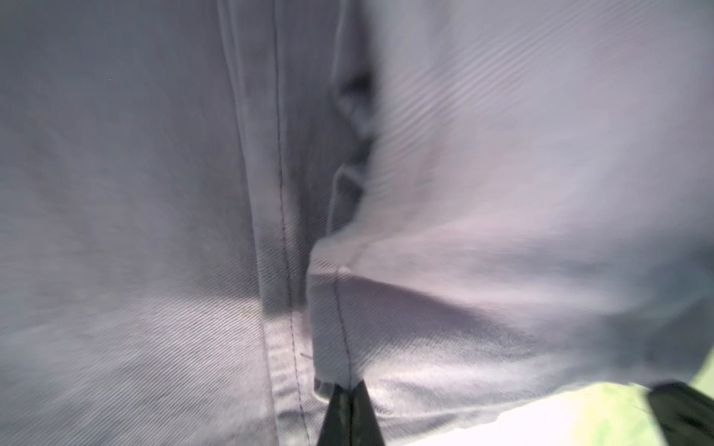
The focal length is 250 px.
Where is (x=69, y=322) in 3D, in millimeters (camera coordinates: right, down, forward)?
(-107, 30, 95)

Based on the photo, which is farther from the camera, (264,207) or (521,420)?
(521,420)

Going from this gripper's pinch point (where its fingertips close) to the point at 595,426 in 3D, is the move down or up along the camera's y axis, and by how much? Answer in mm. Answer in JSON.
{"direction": "down", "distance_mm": 103}

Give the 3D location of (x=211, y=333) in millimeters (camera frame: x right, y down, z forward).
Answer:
(-61, 40, 110)

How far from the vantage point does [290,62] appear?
0.088 meters

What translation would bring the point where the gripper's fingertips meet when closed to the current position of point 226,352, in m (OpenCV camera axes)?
(-0.056, -0.001, 0.021)

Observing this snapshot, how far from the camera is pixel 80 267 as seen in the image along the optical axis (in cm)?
9.2

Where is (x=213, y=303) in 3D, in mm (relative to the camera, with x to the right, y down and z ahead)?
(-59, 27, 108)

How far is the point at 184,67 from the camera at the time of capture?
0.271 feet

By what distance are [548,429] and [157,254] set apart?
0.290 metres

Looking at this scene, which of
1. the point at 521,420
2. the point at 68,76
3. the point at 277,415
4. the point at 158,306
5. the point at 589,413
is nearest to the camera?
the point at 68,76

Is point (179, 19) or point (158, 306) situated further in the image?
point (158, 306)

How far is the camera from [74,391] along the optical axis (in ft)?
0.325

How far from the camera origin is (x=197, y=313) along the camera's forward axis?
10.7 centimetres

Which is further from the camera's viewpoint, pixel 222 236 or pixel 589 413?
pixel 589 413

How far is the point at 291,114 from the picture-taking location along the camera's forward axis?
0.307 ft

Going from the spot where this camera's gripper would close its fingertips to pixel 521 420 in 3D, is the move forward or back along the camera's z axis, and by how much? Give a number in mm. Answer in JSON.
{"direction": "forward", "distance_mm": 90}

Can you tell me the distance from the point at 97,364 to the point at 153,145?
0.281 ft

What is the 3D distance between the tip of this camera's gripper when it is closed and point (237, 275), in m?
0.061

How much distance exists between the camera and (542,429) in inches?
7.73

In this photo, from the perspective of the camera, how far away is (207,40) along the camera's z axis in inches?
3.23

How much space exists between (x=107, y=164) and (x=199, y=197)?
0.029 m

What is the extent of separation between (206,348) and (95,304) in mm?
43

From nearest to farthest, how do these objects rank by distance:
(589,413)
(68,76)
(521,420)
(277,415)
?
(68,76) → (277,415) → (521,420) → (589,413)

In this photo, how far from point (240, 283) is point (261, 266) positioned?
0.012m

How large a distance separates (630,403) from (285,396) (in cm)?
30.0

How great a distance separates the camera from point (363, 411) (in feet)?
0.239
